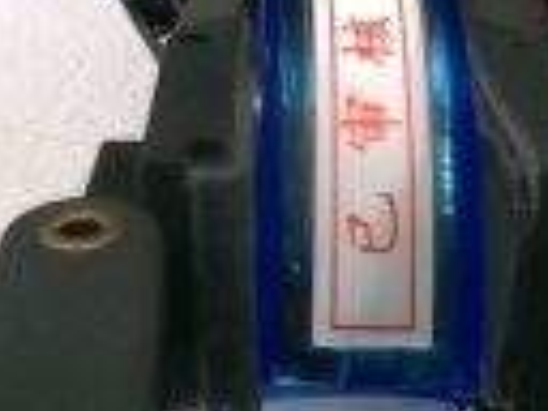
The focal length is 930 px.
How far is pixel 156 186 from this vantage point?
85mm

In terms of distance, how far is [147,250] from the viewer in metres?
0.077

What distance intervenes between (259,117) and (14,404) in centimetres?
4.7

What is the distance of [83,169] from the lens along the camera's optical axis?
12.78 inches

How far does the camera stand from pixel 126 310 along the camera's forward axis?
69 mm

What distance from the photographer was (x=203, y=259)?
0.283 ft

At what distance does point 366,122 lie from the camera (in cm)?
9.7

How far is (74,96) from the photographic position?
0.349m

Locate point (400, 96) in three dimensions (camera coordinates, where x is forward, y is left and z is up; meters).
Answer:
(0.098, -0.013, 0.012)

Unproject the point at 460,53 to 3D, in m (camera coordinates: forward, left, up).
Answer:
(0.101, -0.020, 0.017)

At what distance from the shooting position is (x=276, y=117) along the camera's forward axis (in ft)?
0.324

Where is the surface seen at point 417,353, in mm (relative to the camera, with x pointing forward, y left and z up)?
(94, -15, -15)

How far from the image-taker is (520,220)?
86mm

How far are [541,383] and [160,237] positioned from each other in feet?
0.135

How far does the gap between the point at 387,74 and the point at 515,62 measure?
0.015 metres
